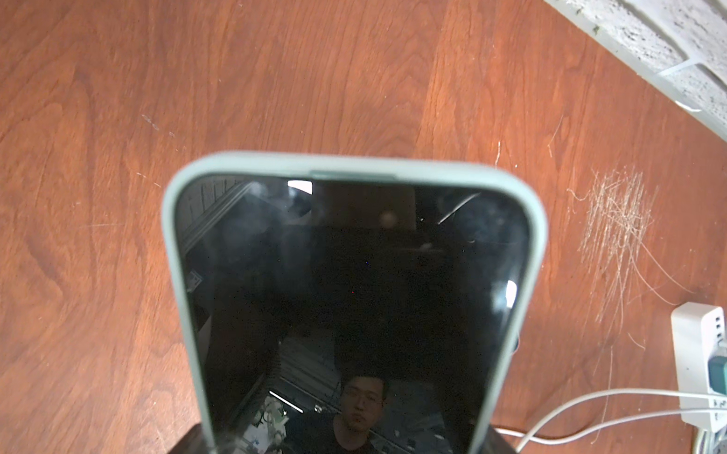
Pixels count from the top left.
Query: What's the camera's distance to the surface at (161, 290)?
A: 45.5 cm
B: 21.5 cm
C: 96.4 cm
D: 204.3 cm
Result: B: 21.5 cm
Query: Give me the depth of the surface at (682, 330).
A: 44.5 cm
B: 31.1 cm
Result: A: 44.5 cm
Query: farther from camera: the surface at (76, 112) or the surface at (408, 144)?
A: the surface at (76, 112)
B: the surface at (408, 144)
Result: B: the surface at (408, 144)
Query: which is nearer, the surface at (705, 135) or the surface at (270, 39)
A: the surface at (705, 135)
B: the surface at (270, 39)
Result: B: the surface at (270, 39)
